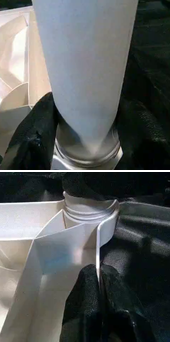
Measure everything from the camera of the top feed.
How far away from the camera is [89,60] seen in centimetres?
5.2

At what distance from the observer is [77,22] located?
0.148ft

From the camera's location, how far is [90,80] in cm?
5.7

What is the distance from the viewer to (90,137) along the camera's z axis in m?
0.08
